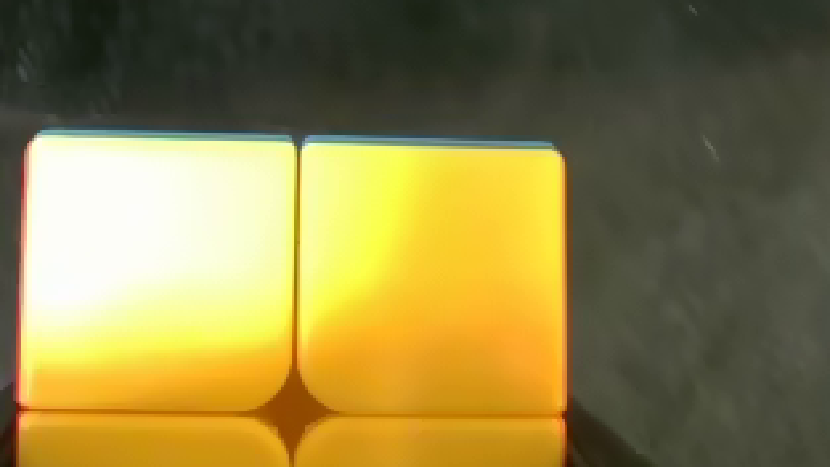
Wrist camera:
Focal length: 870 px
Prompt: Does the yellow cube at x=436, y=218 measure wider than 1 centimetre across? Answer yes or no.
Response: yes

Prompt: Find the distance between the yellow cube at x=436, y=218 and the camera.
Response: Maybe 3.5 inches.

